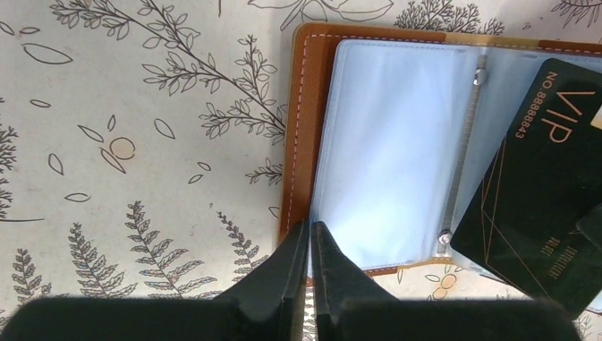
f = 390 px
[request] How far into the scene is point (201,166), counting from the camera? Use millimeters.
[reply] Estimated at 133 mm.
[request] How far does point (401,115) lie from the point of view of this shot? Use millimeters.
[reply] Close to 142 mm.
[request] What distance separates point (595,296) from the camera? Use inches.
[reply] Around 5.2 in.
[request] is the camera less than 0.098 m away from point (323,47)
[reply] nope
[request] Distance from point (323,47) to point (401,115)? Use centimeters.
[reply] About 3.9 cm, straight-line.
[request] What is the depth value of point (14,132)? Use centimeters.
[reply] Estimated at 11.3 cm.
